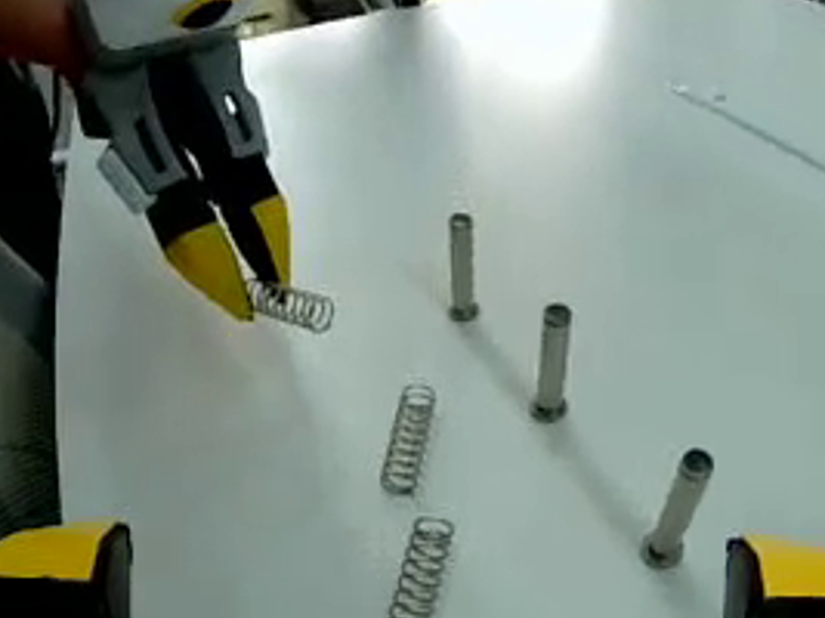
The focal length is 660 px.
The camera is 23.2 cm above the table.
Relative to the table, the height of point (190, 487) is 0.0 cm.
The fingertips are 11.1 cm off the table.
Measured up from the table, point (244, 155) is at 10.2 cm.
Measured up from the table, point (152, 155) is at 11.9 cm.
